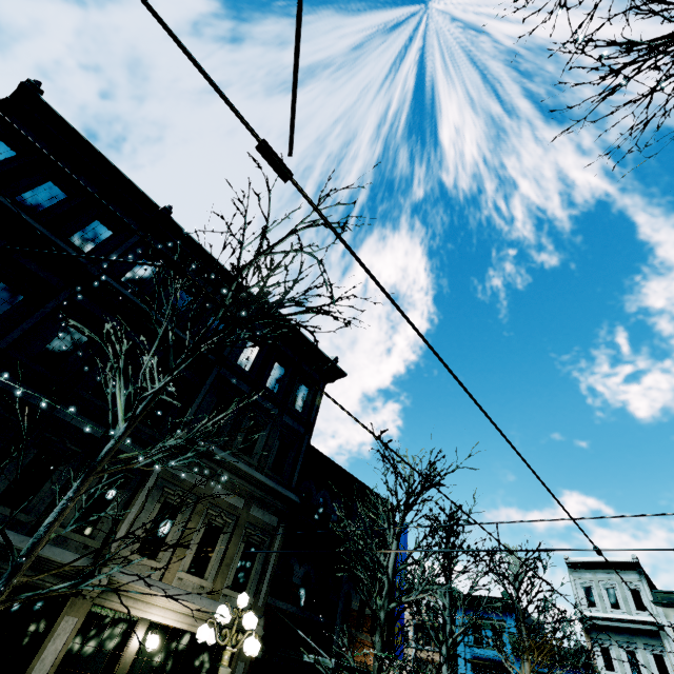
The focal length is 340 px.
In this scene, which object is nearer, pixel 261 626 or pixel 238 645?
pixel 238 645

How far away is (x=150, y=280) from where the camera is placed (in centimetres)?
1239

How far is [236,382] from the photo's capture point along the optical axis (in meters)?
13.2

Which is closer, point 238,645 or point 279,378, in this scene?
point 238,645

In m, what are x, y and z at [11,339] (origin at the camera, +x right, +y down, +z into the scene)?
(-8.40, 0.07, 8.69)

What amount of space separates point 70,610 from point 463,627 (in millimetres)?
13000

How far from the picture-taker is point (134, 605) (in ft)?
27.4

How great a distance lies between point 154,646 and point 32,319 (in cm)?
892

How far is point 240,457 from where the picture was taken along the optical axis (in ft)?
40.1

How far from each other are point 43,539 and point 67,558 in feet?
12.0

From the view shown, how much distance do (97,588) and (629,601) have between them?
125ft

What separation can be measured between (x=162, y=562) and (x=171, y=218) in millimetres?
11672

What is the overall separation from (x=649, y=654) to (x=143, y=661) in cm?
3533

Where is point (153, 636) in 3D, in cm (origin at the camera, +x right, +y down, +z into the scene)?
(-450, 734, 826)

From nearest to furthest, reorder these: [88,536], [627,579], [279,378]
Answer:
1. [88,536]
2. [279,378]
3. [627,579]

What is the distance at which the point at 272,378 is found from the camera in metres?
14.8

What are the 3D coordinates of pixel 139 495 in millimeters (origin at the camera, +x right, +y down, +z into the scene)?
(-5461, 4383, 9320)

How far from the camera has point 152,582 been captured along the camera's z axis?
8.70 metres

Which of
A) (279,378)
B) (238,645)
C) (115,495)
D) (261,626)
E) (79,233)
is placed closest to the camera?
(238,645)

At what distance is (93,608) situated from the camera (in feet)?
26.1

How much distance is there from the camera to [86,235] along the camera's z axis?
37.0 ft

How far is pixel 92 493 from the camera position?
352 inches

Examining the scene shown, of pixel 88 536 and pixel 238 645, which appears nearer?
pixel 238 645
